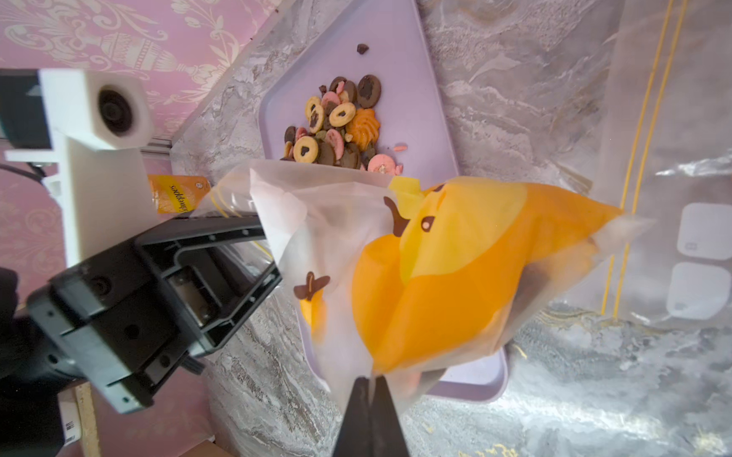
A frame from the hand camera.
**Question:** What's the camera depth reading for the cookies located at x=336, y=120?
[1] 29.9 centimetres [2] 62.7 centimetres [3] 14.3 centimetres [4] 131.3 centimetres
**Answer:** 1

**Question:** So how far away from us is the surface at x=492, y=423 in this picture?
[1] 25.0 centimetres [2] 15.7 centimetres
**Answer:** 1

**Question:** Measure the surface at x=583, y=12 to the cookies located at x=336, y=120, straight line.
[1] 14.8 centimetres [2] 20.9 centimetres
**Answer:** 2

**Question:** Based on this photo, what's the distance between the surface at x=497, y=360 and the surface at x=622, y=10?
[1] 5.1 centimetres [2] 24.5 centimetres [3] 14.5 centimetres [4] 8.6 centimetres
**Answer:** 2

